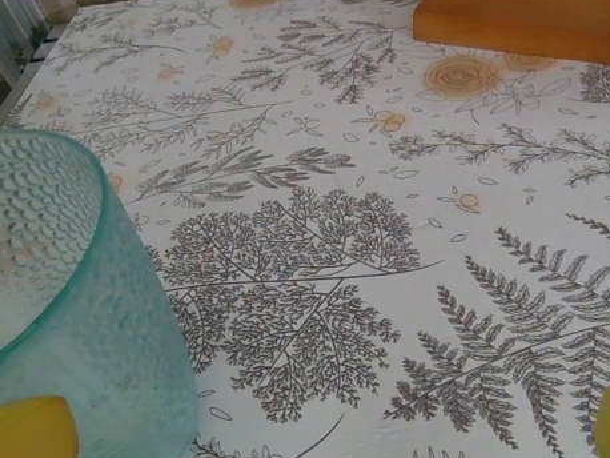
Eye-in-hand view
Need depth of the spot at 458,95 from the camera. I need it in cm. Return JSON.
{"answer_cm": 27.0}

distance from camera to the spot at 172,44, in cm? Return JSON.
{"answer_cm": 35.8}

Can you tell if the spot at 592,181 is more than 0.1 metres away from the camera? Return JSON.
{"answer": true}

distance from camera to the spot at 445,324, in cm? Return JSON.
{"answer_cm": 18.5}

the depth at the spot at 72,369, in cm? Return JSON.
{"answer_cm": 10.1}

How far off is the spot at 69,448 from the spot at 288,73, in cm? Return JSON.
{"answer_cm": 25.4}

